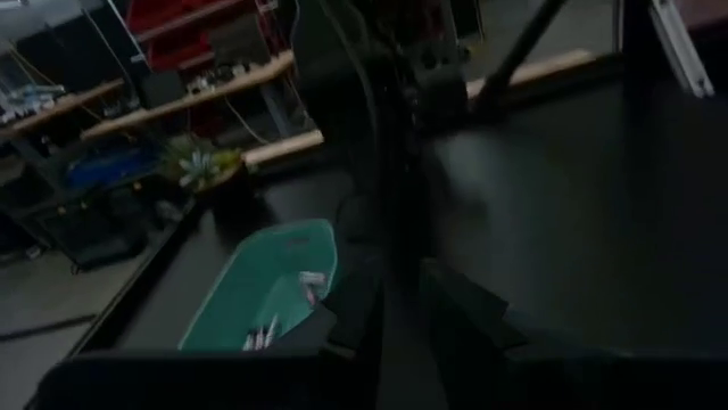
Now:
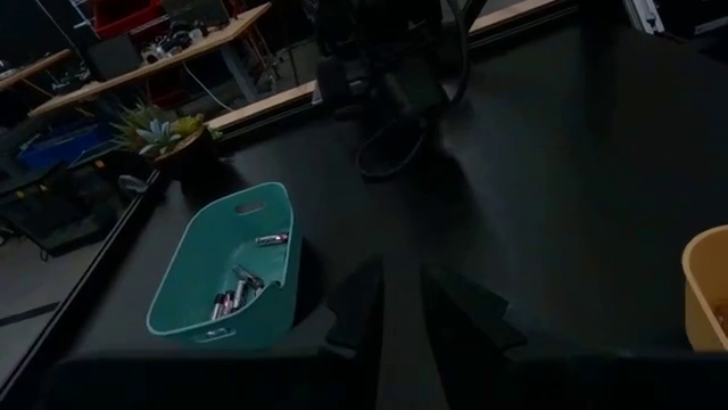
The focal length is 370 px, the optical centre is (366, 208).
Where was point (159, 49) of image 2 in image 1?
[204, 82]
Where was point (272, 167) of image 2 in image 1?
[306, 204]
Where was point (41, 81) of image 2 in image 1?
[94, 106]
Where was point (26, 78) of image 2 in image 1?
[83, 103]
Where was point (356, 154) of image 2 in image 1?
[390, 196]
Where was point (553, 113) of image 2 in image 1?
[594, 168]
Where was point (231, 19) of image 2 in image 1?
[272, 58]
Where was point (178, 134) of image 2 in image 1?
[217, 167]
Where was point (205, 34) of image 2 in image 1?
[247, 70]
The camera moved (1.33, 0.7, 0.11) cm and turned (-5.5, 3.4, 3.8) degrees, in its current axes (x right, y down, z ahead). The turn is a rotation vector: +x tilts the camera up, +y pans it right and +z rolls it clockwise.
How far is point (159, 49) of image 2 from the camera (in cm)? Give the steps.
In image 1: (204, 82)
Lens distortion: small
With the camera's turn undone = (204, 82) rotated by (5.5, -3.4, -3.8) degrees = (160, 49)
Disparity in x = 160 - 159 = 1 px, too small to triangulate
Estimated depth ~ 245.5 cm
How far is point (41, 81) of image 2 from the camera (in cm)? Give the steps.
In image 1: (94, 106)
Lens distortion: small
With the camera's turn undone = (94, 106) rotated by (5.5, -3.4, -3.8) degrees = (41, 81)
Disparity in x = 41 - 41 = 0 px, too small to triangulate
Estimated depth ~ 304.0 cm
